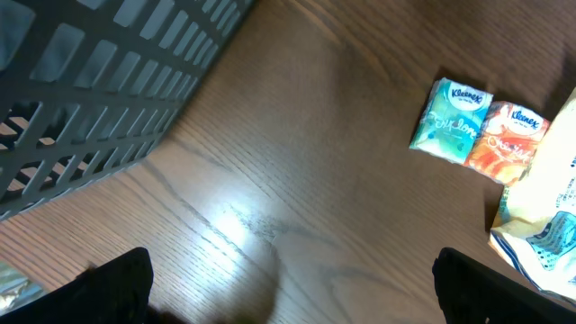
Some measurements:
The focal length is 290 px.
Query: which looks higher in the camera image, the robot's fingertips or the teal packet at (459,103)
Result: In the camera image, the teal packet at (459,103) appears higher than the robot's fingertips.
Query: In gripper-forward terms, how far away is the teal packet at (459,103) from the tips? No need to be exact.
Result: 8 inches more.
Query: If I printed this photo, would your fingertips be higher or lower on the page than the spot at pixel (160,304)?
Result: In the photo, the fingertips appear higher than the spot at pixel (160,304).
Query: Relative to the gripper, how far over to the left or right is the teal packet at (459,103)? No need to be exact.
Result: 6 inches right or so.
